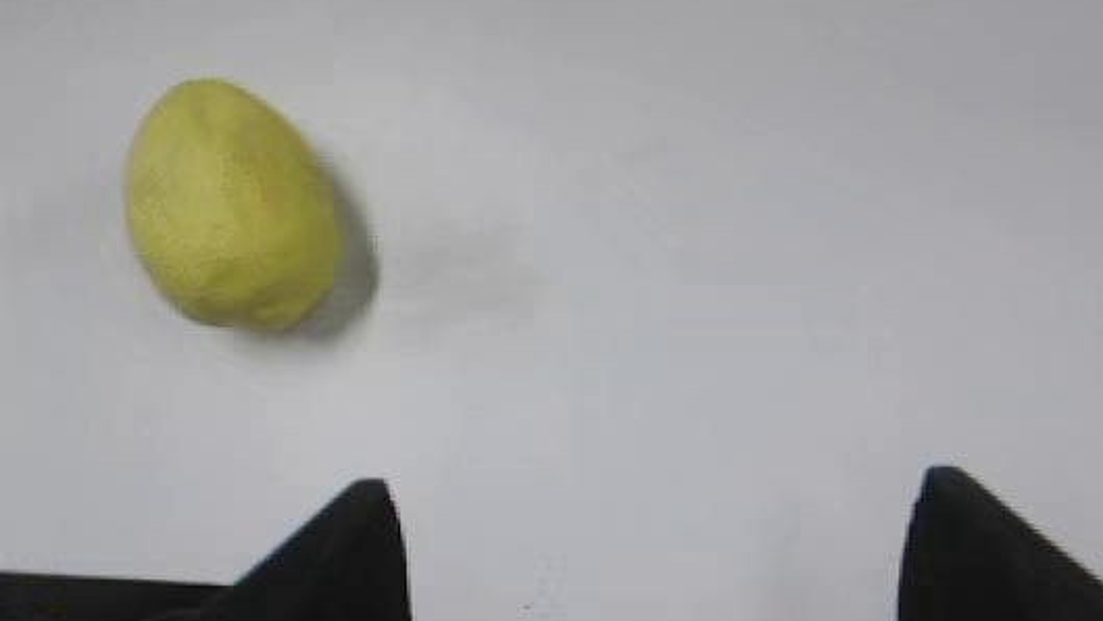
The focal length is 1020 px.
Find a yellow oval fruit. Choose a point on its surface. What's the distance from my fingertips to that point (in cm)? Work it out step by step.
Where the fingertips would meet: pixel (662, 562), depth ~ 12.1 cm
Yellow oval fruit: pixel (230, 203), depth ~ 31.6 cm
Ahead = object depth - fingertip depth = 31.6 - 12.1 = 19.5 cm
Right of the fingertips ~ -13.4 cm
Down from the fingertips ~ -7.0 cm
Total distance = sqrt(ahead**2 + right**2 + down**2) = sqrt(19.5**2 + (-13.4)**2 + (-7.0)**2) = 24.7 cm
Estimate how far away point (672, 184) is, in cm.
37.2
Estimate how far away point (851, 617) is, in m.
0.35
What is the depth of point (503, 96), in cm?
37.8
